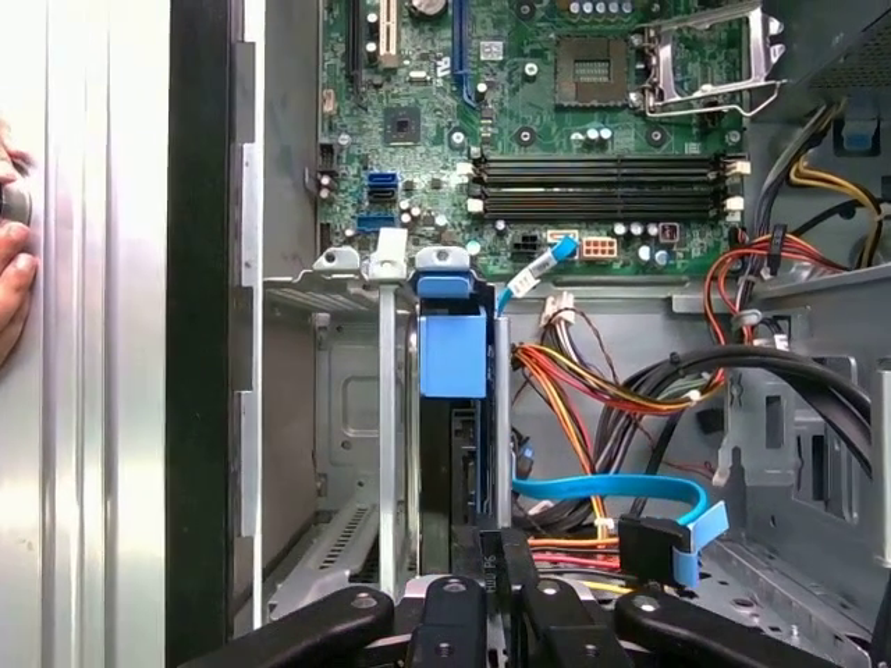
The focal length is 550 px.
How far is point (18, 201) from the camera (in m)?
0.34
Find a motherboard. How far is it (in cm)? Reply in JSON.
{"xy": [487, 128], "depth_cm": 31.9}
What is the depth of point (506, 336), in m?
0.19
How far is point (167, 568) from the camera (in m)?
0.16
